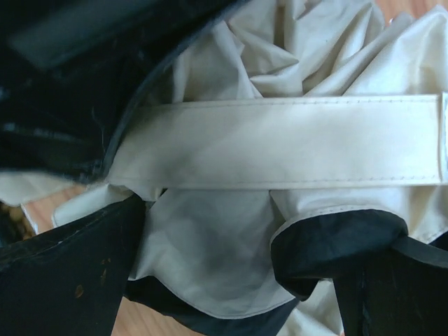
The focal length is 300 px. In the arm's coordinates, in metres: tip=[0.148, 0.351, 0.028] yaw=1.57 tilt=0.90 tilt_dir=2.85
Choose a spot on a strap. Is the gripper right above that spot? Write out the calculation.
Strap: pixel (431, 139)
Going straight down, the gripper lands at: (229, 202)
Gap right in the picture ≈ 0.046 m
Gap up in the picture ≈ 0.027 m
Picture right, in the arm's axes = (cos(yaw), sin(yaw)) = (cos(1.57), sin(1.57)) = (0.001, 1.000)
Picture up, in the arm's axes = (-sin(yaw), cos(yaw)) = (-1.000, 0.001)
Move = gap right × picture right + gap up × picture up = 0.046 × (0.001, 1.000) + 0.027 × (-1.000, 0.001) = (-0.027, 0.046) m
New position = tip + move = (0.148, 0.351) + (-0.027, 0.046) = (0.121, 0.397) m
Distance to move = √((-0.027)² + 0.046²) = 0.053 m
Lined up (within 0.02 m)? 0.053 ≥ 0.02, so no
